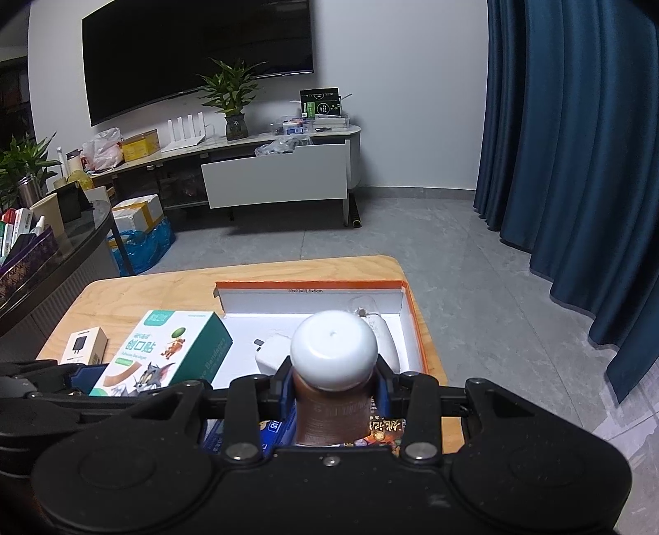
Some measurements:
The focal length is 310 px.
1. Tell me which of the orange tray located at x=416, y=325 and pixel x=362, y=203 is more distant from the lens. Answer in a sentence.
When the orange tray located at x=416, y=325 and pixel x=362, y=203 are compared by camera distance, the farther is pixel x=362, y=203.
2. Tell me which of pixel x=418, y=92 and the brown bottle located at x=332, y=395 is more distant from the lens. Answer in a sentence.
When pixel x=418, y=92 and the brown bottle located at x=332, y=395 are compared by camera distance, the farther is pixel x=418, y=92.
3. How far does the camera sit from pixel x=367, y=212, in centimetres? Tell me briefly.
Pixel x=367, y=212 sits 152 centimetres from the camera.
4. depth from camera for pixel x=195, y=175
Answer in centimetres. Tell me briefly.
In camera coordinates, pixel x=195, y=175 has a depth of 128 centimetres.
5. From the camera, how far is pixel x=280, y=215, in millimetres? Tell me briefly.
The range from the camera to pixel x=280, y=215 is 1527 millimetres.
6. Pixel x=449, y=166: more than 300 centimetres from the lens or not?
nope
